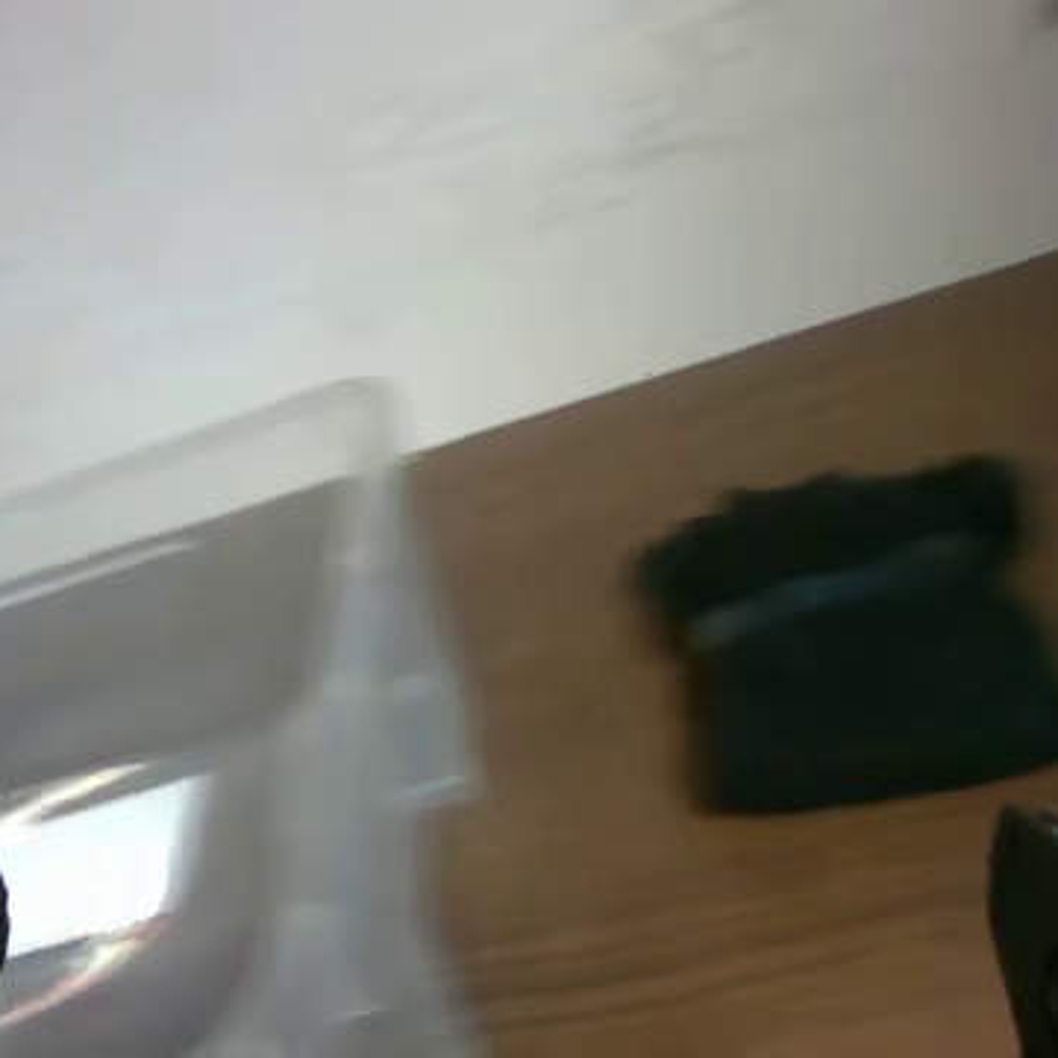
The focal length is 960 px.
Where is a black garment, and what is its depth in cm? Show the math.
Location: (880, 686)
Edge pixels: (693, 687), (1012, 593)
Span in the image = sqrt((1012 - 693)^2 + (687 - 593)^2) = 333 px
Physical span: about 10.5 cm
Distance from the camera = focal length * physical span / span in the image = 960 * 10.5 / 333 = 30.3 cm
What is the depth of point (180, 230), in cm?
57.0
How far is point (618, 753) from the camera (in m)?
0.342
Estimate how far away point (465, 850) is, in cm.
32.7
